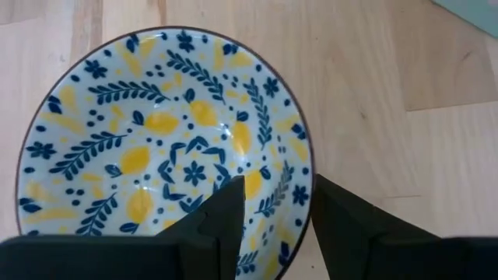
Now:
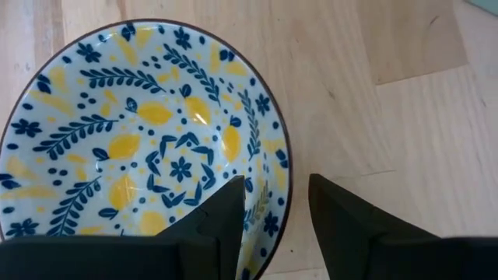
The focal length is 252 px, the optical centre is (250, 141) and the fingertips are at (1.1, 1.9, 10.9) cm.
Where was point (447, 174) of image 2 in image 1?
[473, 204]
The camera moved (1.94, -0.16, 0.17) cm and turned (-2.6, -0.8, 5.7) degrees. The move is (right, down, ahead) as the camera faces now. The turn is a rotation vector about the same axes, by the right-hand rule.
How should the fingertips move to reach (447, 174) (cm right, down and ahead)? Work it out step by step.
In image 1: (473, 204)
Lens distortion: small
Corrected for the turn = (473, 204) rotated by (2.6, 0.8, -5.7) degrees = (482, 170)
Parallax in x = 482 - 447 = 35 px
Pixels from centre = 482 - 250 = 232 px
Depth = (focal length · move right - pixels from centre · move ahead) / parallax = (252 · 1.94 - 232 · 0.17) / 35 = (488.88 - 39.44) / 35 = 449.44 / 35 = 12.8 cm
Right of the camera = (x - centre x) · depth / focal length = (447 - 250) · 12.8 / 252 = 10.0 cm
Down from the camera = (y - centre y) · depth / focal length = (174 - 141) · 12.8 / 252 = 1.7 cm
From the fingertips = (right, down, depth) - fingertips = (10.0, 1.7, 12.8) - (1.1, 1.9, 10.9) = (8.9, -0.2, 1.9) cm
Between the fingers? no
